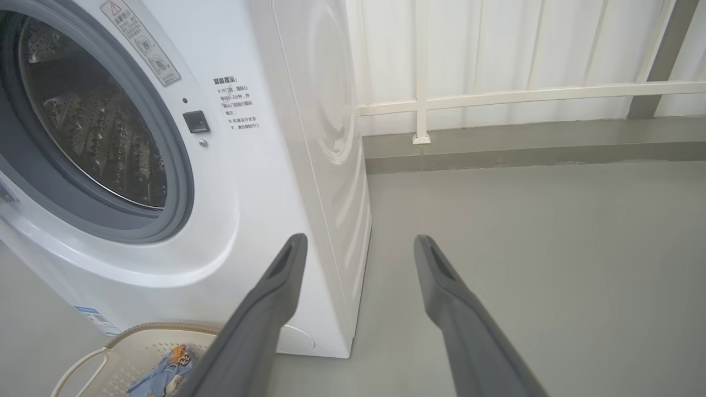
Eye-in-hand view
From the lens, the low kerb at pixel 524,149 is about 92 cm away.
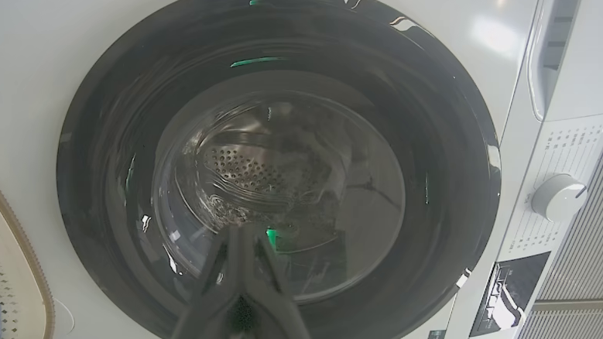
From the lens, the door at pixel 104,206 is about 39 cm away.
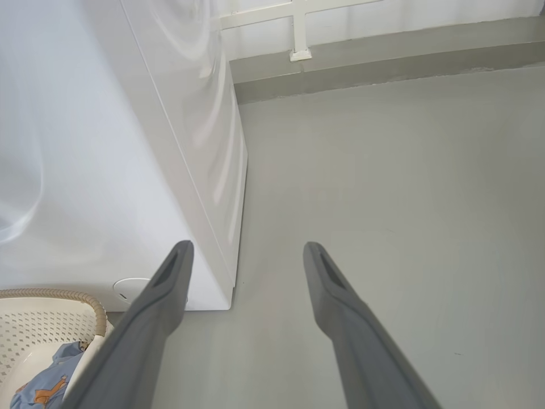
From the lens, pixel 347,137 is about 72 cm away.
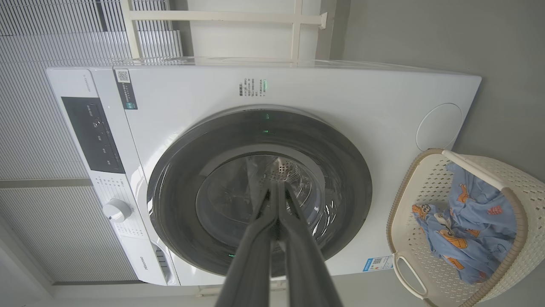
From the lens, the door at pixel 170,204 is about 41 cm away.
